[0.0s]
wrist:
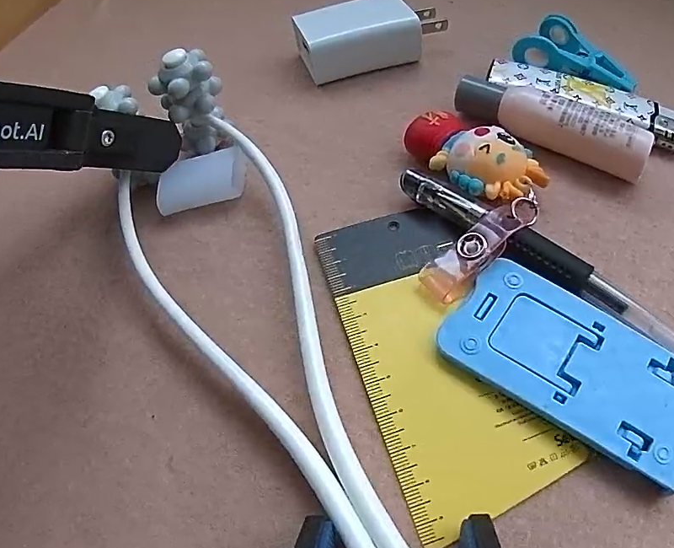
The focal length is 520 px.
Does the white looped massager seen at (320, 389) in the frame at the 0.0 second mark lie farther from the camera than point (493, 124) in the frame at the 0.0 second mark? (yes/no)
no

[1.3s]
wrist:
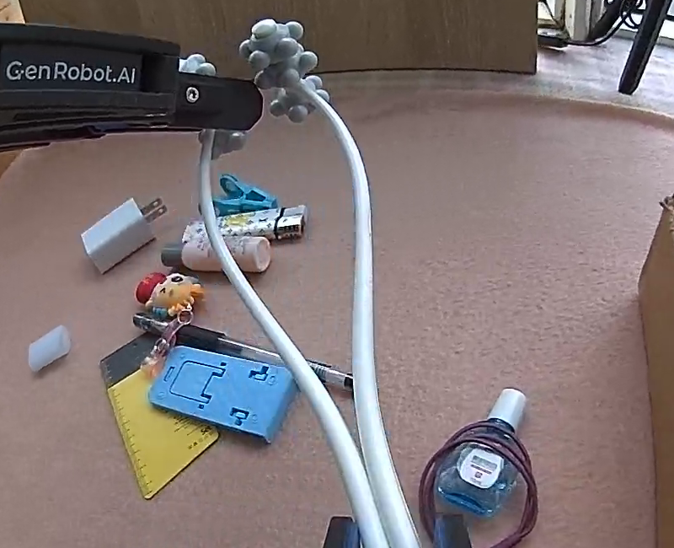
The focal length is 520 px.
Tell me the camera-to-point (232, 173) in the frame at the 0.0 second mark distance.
Depth: 17.4 cm.

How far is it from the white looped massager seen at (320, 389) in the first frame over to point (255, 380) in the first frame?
2.2 cm or so.

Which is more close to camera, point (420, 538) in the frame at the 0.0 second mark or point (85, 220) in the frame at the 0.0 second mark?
It's point (420, 538) in the frame at the 0.0 second mark.

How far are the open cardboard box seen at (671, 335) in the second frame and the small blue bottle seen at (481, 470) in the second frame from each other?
The distance is about 9.4 cm.

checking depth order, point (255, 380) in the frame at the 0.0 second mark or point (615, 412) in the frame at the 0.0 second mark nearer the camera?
Point (615, 412) in the frame at the 0.0 second mark is the nearer one.

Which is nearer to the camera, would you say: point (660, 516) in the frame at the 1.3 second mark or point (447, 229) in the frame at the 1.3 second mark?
Looks like point (660, 516) in the frame at the 1.3 second mark.

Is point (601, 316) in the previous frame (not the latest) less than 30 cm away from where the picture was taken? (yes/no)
yes

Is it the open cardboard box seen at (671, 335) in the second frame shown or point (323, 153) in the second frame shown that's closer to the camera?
The open cardboard box seen at (671, 335) in the second frame shown, by the look of it.

